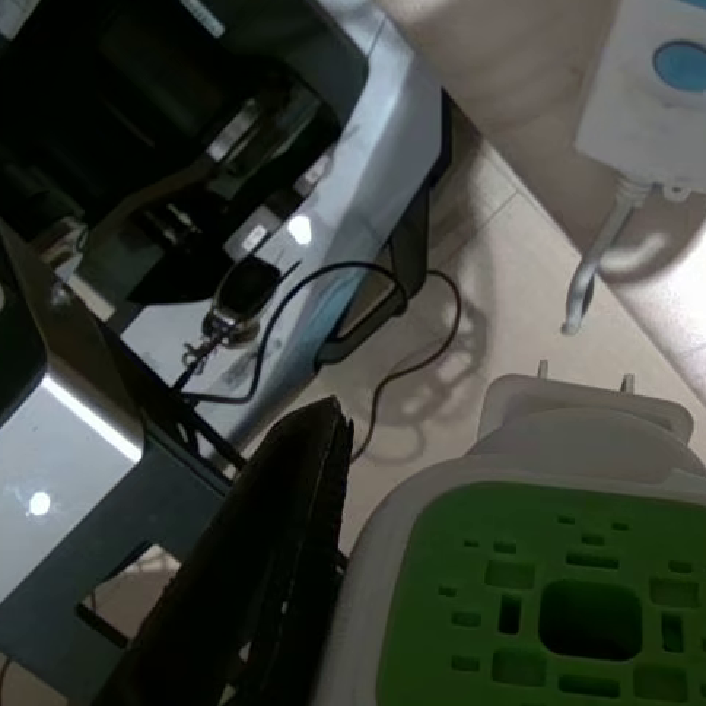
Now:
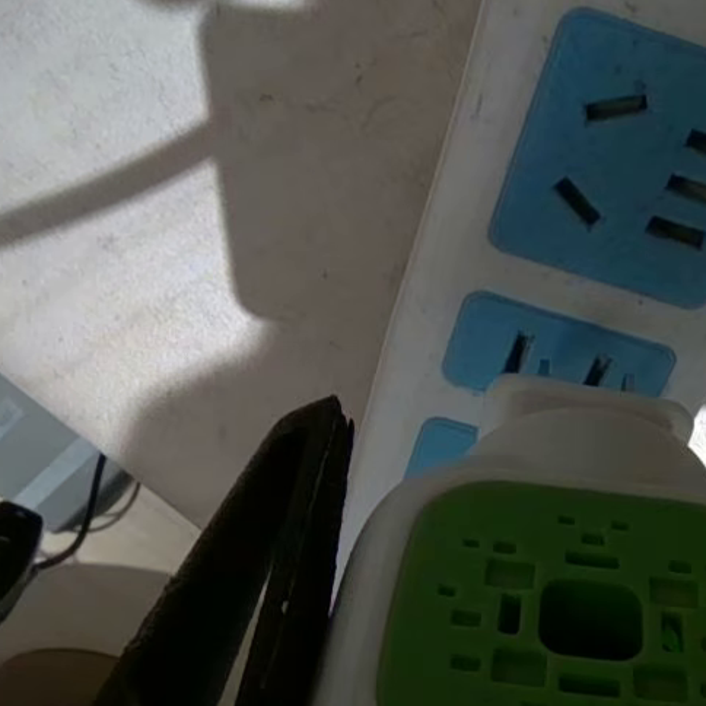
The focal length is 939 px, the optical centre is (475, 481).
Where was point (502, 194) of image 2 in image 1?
out of view
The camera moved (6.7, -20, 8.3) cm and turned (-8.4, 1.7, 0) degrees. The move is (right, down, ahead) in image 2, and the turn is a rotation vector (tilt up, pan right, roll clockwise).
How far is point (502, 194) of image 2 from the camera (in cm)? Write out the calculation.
Same point in image 1: out of view, so can't triangulate
Estimated depth ~ 13.9 cm
